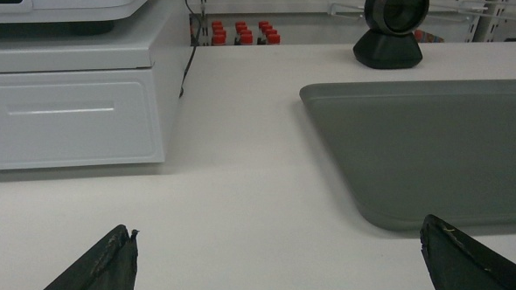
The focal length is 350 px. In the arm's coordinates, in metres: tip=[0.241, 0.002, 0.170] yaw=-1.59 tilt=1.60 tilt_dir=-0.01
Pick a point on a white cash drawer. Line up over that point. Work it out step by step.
White cash drawer: pixel (53, 111)
Going straight down, the gripper lands: below the picture
Offset right in the picture ≈ -0.149 m
Offset up in the picture ≈ 0.173 m
Picture right, in the arm's axes = (cos(yaw), sin(yaw)) = (cos(-1.59), sin(-1.59)) = (-0.019, -1.000)
Picture up, in the arm's axes = (-sin(yaw), cos(yaw)) = (1.000, -0.019)
Move = offset right × picture right + offset up × picture up = -0.149 × (-0.019, -1.000) + 0.173 × (1.000, -0.019) = (0.176, 0.146) m
New position = tip + move = (0.241, 0.002) + (0.176, 0.146) = (0.417, 0.148) m
Length of the move = √(0.176² + 0.146²) = 0.229 m
Already lined up (within 0.02 m)? 0.229 ≥ 0.02, so no
